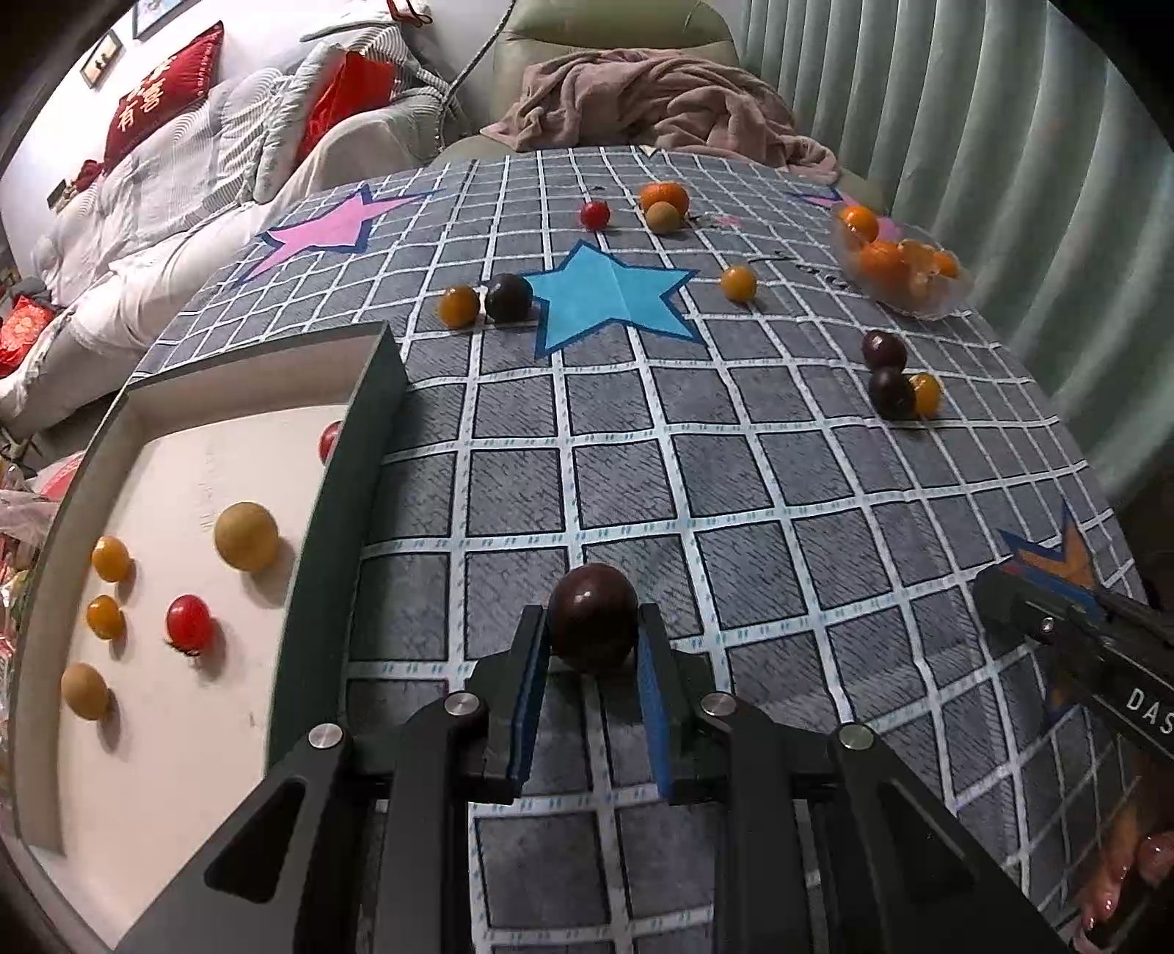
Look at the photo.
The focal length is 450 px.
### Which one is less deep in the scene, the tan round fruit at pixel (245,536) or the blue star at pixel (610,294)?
The tan round fruit.

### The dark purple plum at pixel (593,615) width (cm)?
I'd put it at 2.3 centimetres.

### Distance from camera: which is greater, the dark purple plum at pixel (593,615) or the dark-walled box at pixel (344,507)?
Farther: the dark-walled box

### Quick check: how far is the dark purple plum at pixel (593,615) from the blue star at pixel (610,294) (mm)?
The distance is about 198 millimetres.

